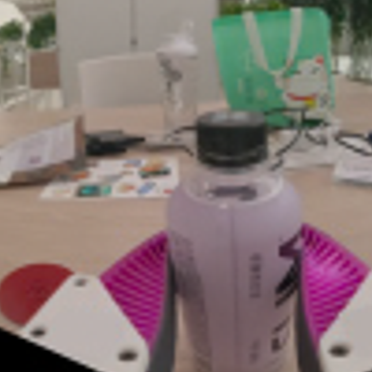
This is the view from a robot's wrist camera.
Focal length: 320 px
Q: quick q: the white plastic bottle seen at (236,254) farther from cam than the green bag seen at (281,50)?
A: No
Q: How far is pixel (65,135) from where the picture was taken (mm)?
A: 609 millimeters
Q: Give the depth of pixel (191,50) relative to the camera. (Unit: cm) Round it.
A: 64 centimeters
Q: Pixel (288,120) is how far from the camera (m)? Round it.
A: 0.67 meters
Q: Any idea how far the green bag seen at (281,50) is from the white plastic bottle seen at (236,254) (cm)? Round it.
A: 62 centimeters
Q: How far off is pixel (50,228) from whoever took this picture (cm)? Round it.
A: 37 centimeters
